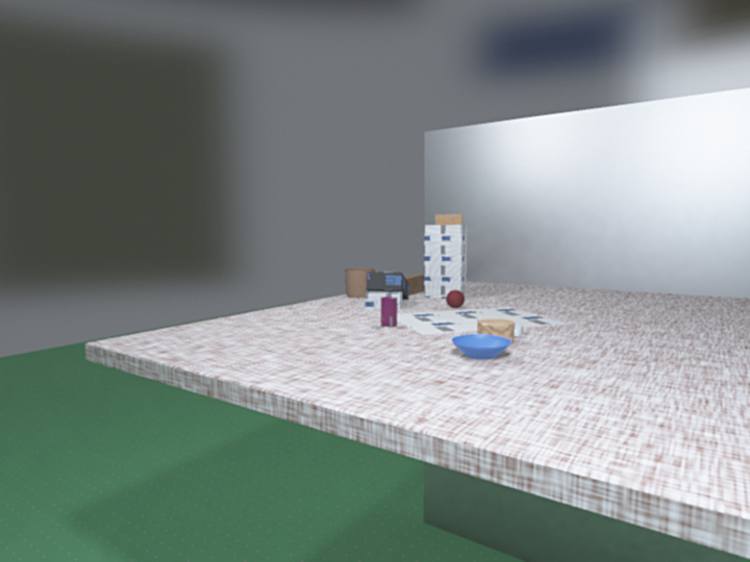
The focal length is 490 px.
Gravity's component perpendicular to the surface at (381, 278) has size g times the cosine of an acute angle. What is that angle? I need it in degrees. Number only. 73
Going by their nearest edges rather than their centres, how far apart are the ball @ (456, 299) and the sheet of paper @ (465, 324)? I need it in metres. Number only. 0.012
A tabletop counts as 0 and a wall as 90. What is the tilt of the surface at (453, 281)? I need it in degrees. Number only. 90
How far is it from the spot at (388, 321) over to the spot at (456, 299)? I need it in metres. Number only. 0.245
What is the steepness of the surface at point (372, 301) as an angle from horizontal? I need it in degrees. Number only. 90
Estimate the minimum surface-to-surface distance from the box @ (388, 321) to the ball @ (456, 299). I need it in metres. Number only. 0.222
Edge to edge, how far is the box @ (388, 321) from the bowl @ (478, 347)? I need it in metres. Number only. 0.197
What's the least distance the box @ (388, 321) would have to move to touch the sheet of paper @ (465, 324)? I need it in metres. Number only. 0.018
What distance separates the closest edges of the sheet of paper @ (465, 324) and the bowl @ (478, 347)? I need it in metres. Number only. 0.118
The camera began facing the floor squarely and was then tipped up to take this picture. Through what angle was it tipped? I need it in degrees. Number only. 84
